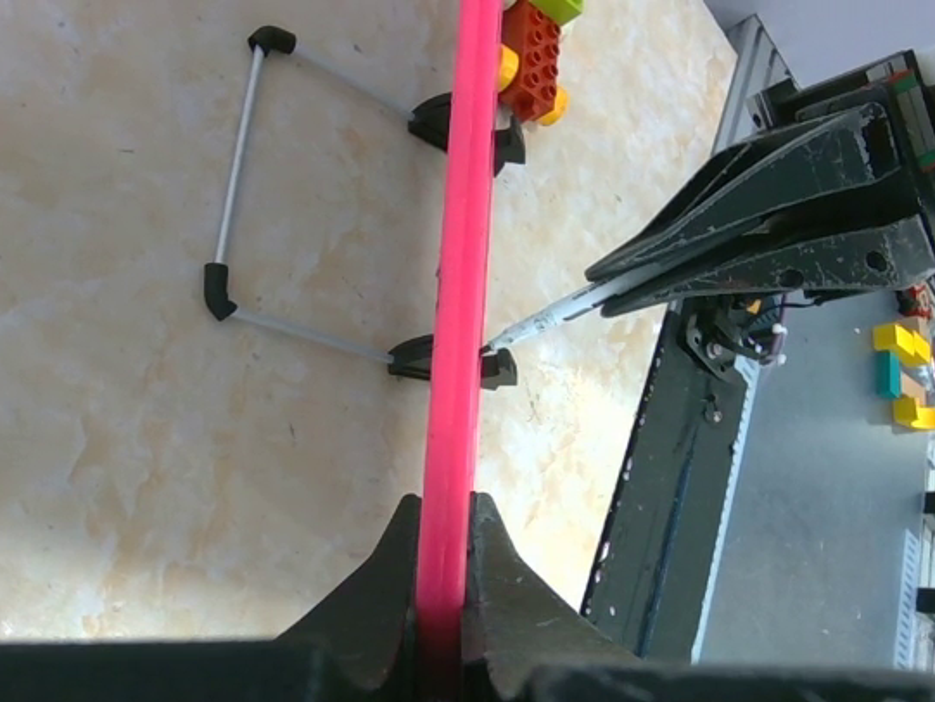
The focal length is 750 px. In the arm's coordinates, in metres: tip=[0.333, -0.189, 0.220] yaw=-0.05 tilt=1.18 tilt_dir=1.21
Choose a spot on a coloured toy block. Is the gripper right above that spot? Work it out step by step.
Coloured toy block: pixel (531, 33)
Spot straight below the gripper: (147, 543)
Error right in the image ≈ 0.201 m
Error up in the image ≈ 0.327 m
Image right, in the arm's axes = (cos(yaw), sin(yaw)) = (cos(-0.05), sin(-0.05)) = (0.999, -0.050)
Image up, in the arm's axes = (-sin(yaw), cos(yaw)) = (0.050, 0.999)
Move = error right × image right + error up × image up = 0.201 × (0.999, -0.050) + 0.327 × (0.050, 0.999) = (0.217, 0.317) m
Goal = tip + move = (0.333, -0.189) + (0.217, 0.317) = (0.550, 0.128) m
Distance to move = √(0.217² + 0.317²) = 0.384 m
Lined up (within 0.02 m)? 0.384 ≥ 0.02, so no
